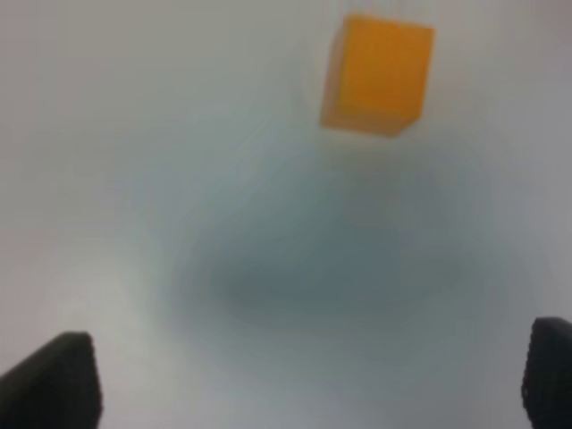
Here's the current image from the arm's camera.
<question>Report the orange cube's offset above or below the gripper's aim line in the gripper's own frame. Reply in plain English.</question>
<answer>That's 3.9 cm up, gripper frame.</answer>
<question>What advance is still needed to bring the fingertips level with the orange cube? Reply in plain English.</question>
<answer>13.8 cm.</answer>
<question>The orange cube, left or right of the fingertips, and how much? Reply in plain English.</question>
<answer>Approximately 4.0 cm to the right.</answer>
